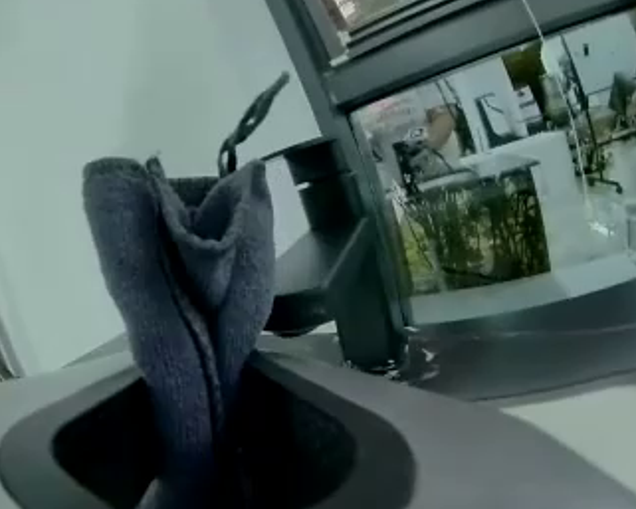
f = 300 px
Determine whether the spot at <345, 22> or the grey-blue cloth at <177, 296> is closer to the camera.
The grey-blue cloth at <177, 296> is nearer.
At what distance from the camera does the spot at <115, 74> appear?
I'd estimate 344 millimeters.
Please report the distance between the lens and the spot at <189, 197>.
It's about 92 millimeters away.
